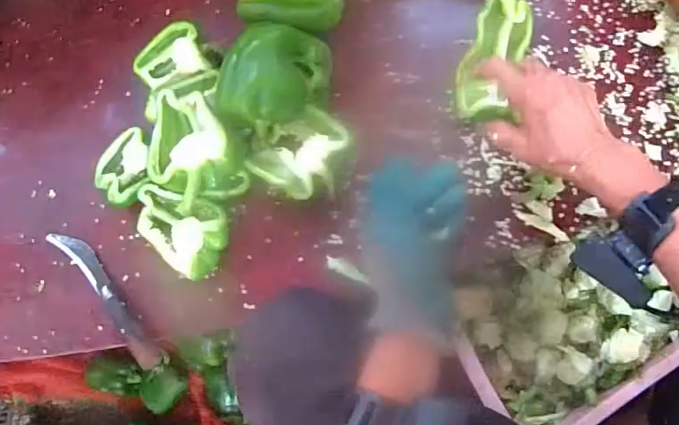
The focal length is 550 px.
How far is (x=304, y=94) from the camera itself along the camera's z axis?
1.643ft

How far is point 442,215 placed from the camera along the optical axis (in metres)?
0.459

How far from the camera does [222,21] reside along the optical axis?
603 mm

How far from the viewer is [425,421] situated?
0.342 m

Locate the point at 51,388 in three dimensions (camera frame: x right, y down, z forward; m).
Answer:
(-0.506, 0.323, 0.823)

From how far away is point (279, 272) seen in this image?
51.8cm

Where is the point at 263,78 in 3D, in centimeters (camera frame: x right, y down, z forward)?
(-6.8, -11.6, 46.4)

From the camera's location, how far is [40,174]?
589 millimetres

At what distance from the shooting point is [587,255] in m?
0.372

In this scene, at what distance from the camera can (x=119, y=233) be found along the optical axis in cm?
55.1

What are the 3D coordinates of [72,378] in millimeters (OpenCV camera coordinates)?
(-451, 292, 810)

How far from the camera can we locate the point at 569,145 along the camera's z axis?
1.257ft
